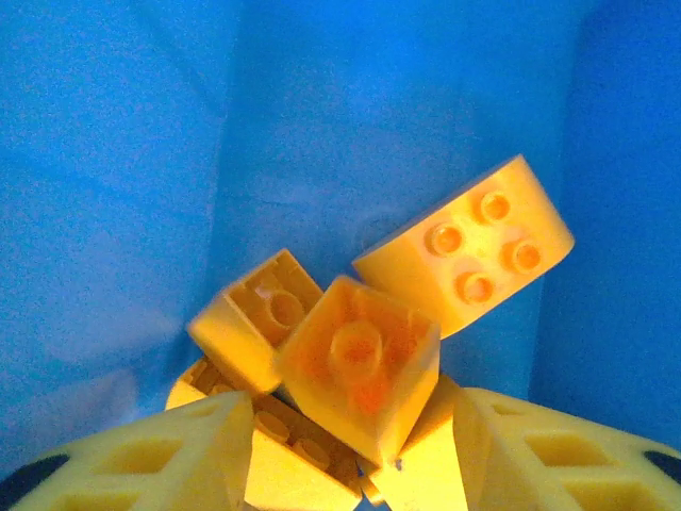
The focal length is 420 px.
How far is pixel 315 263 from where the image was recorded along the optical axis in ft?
0.49

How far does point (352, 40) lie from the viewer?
0.495ft

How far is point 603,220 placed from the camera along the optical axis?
13.0cm

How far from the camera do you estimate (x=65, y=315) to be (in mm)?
73

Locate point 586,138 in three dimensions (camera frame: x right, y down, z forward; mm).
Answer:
(83, -40, 143)

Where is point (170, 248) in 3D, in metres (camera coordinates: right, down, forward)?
(-0.049, -0.002, 0.116)

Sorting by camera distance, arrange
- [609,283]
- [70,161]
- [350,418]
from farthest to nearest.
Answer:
[609,283]
[350,418]
[70,161]

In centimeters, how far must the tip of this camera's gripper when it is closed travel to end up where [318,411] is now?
1.0

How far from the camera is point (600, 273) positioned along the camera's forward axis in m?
0.13

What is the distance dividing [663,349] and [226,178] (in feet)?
0.46

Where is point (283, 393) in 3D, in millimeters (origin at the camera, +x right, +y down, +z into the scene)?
(-21, 46, 139)

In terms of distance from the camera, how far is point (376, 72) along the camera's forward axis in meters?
0.15

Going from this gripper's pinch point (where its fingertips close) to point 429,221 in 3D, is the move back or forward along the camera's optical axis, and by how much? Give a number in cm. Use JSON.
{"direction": "forward", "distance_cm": 2.1}

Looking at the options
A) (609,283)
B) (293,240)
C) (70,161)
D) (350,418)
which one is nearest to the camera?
(70,161)

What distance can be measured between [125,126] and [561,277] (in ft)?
0.46

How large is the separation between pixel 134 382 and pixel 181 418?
0.122 ft

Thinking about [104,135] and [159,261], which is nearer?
[104,135]

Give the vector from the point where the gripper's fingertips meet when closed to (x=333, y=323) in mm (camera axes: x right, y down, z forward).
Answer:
(-4, -18, 12)

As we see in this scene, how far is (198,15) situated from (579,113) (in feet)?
0.43

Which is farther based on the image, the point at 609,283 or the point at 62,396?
the point at 609,283

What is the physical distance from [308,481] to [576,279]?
106mm

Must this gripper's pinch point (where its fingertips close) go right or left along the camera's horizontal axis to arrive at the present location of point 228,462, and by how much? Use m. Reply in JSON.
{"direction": "left", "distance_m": 0.023}

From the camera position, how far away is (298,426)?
0.13 m

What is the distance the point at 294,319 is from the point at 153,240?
0.154 feet

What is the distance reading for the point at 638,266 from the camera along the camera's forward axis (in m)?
0.11

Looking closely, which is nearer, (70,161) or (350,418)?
(70,161)

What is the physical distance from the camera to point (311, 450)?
0.12 m
